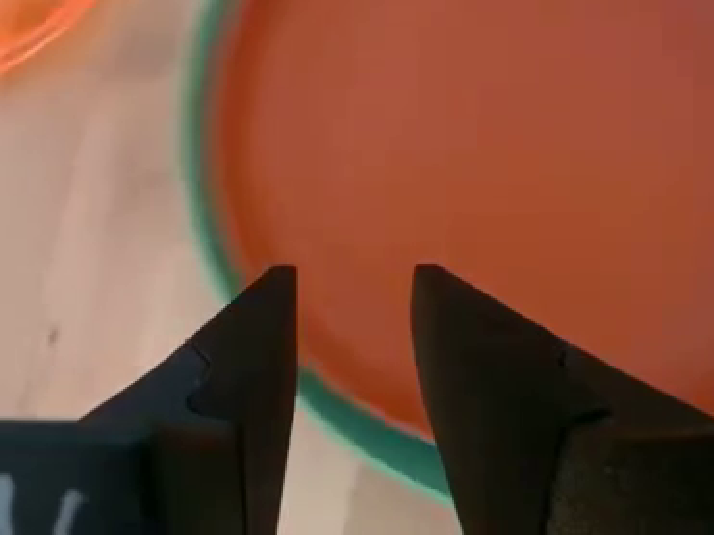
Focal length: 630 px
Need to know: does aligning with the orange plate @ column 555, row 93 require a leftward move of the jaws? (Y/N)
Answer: N
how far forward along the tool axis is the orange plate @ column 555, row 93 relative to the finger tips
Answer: 10.2cm
